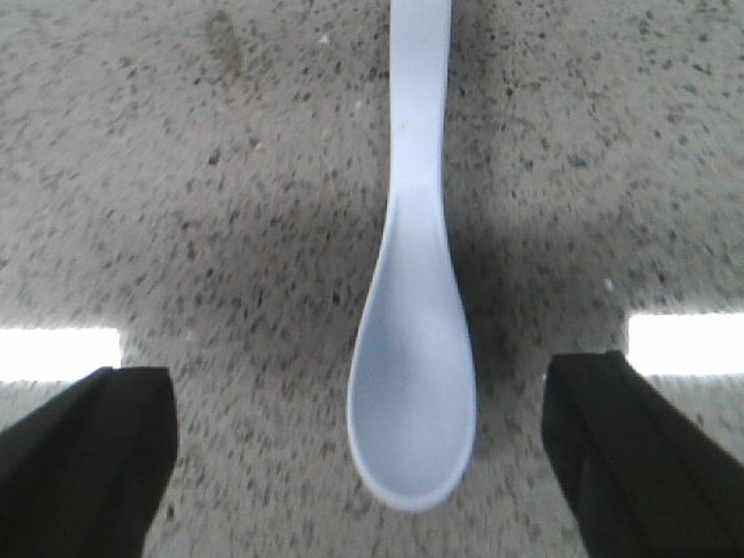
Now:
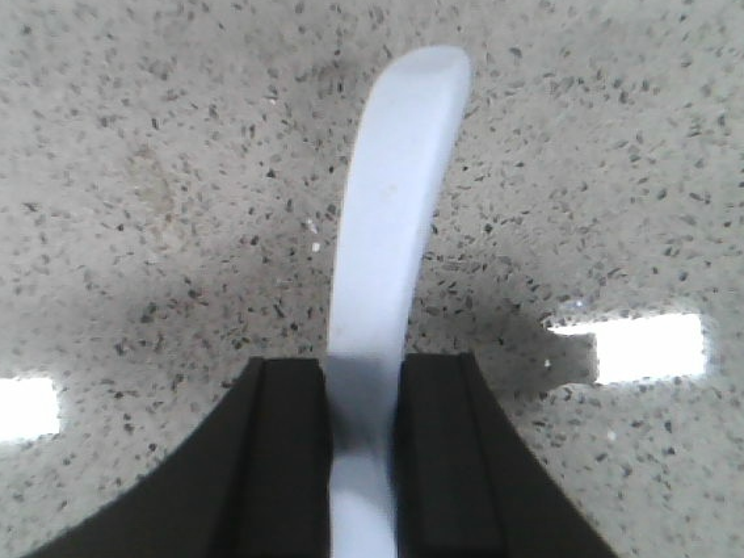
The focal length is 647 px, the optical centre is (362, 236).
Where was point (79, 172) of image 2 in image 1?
[167, 34]
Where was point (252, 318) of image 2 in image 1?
[300, 165]
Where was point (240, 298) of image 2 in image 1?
[291, 148]
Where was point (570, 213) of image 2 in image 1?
[586, 81]
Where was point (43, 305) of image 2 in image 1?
[131, 144]
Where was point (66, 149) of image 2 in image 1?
[158, 13]
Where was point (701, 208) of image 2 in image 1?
[709, 80]
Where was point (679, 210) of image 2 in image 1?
[688, 82]
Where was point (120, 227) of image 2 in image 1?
[196, 81]
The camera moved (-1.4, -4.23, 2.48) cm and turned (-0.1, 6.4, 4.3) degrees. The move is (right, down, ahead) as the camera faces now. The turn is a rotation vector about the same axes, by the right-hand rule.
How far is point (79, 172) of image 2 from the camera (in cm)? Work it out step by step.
Match in image 1: (167, 34)
Lens distortion: small
With the camera's turn undone = (167, 34) rotated by (0.1, -6.4, -4.3) degrees = (69, 43)
Parallax in y = 43 - 172 = -129 px
Pixels from centre = 43 - 236 = -193 px
Depth = (focal length × move down - pixels from centre × move ahead) / parallax = (647 × (-4.23) - (-193) × 2.48) / (-129) = (-2736.81 - (-478.64)) / (-129) = -2258.17 / (-129) = 17.5 cm
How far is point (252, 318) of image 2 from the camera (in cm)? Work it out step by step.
Match in image 1: (300, 165)
Lens distortion: small
With the camera's turn undone = (300, 165) rotated by (0.1, -6.4, -4.3) degrees = (221, 170)
Parallax in y = 170 - 318 = -148 px
Pixels from centre = 170 - 236 = -66 px
Depth = (focal length × move down - pixels from centre × move ahead) / parallax = (647 × (-4.23) - (-66) × 2.48) / (-148) = (-2736.81 - (-163.68)) / (-148) = -2573.13 / (-148) = 17.4 cm
